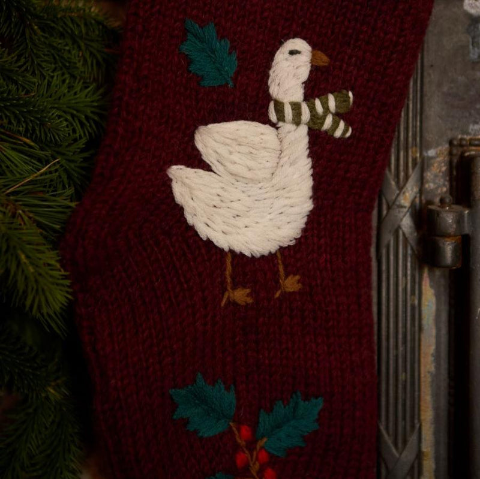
Question: How long is the green embroidered leaf located at column 209, row 54 in inches? Round it.
Answer: 2 in

Question: Measure longest side of the rusty metal bracket located at column 446, row 233. Report lengths in inches. Round it.
Answer: 2 in

Question: Distance, the rusty metal bracket located at column 446, row 233 to the green embroidered leaf located at column 209, row 54 in inches? Round it.
Answer: 7 in

